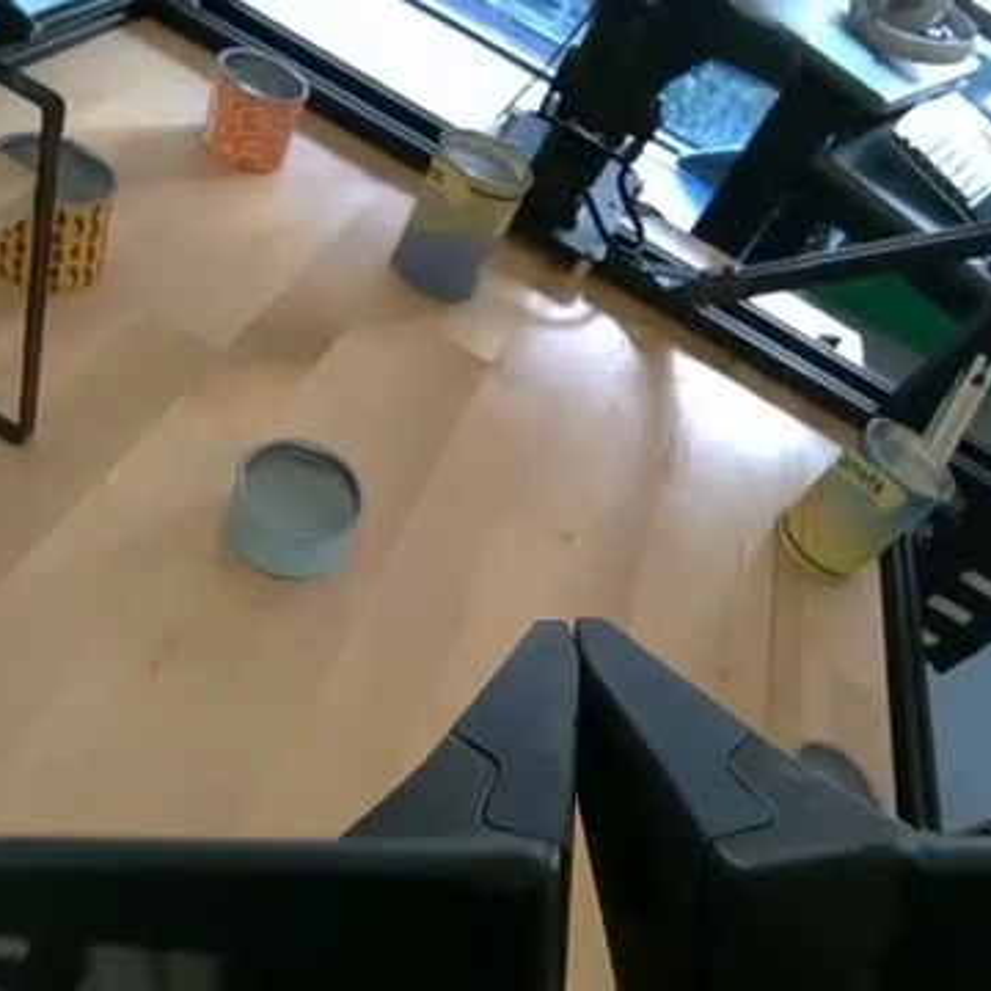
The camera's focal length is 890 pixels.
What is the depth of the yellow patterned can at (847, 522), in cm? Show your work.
True size ~ 11.1 cm
Opposite edges: (804, 566), (923, 447)
Apparent size = sqrt((923 - 804)**2 + (566 - 447)**2) = 168 px
Depth = focal length * true size / apparent size = 890 * 11.1 / 168 = 58.8 cm
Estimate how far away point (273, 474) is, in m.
0.45
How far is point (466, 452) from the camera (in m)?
0.56
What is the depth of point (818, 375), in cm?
78.5
